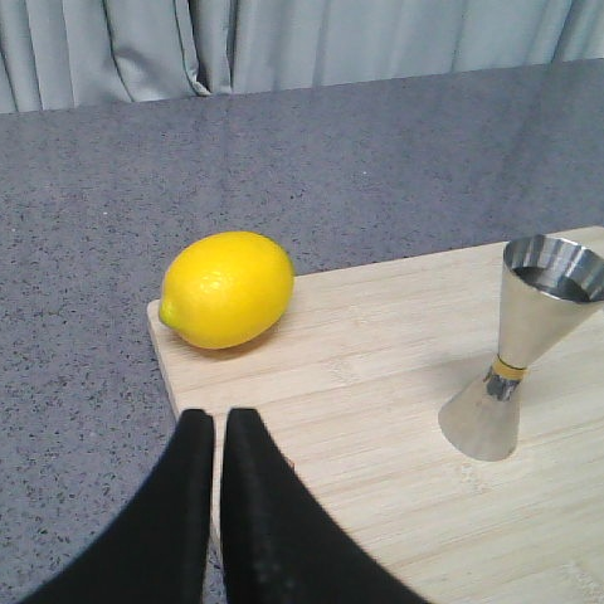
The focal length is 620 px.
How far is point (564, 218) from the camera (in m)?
0.542
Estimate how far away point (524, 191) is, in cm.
57.2
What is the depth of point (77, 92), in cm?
63.6
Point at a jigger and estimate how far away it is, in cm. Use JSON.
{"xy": [556, 282], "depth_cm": 28.2}
